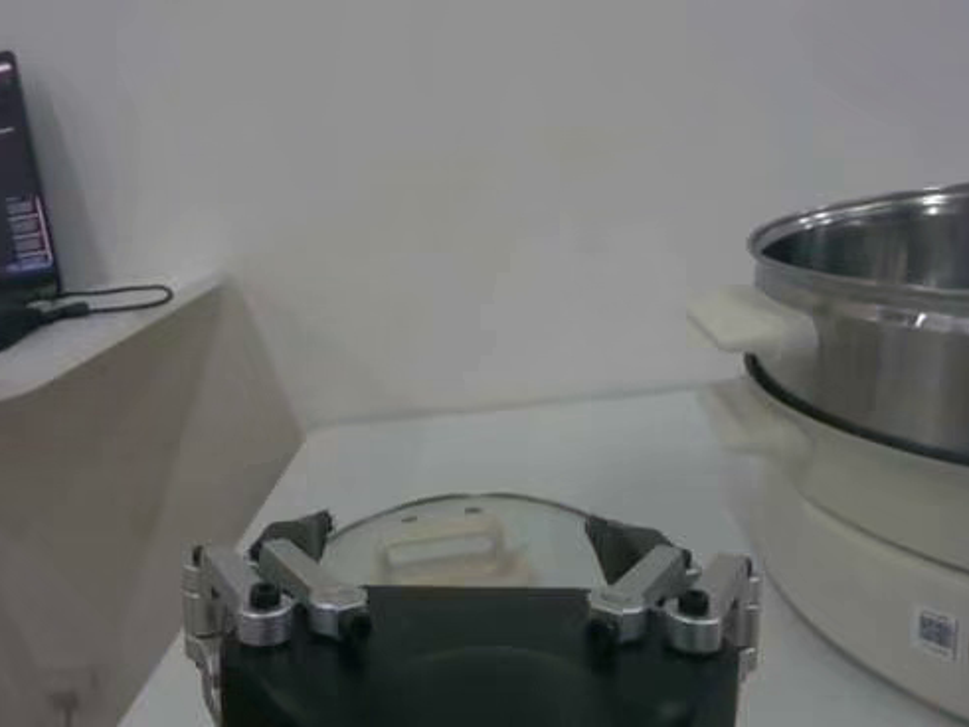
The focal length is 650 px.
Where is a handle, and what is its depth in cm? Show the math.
Pixel: (746, 324)
Edge pixels: (688, 310), (815, 332)
Span in the image = √((815 - 688)² + (332 - 310)²) = 129 px
Real span ≈ 6.9 cm
Depth = focal length × real span / span in the image = 650 × 6.9 / 129 = 34.8 cm
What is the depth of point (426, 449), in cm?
67.2
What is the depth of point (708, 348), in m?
0.69
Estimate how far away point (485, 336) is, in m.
0.72
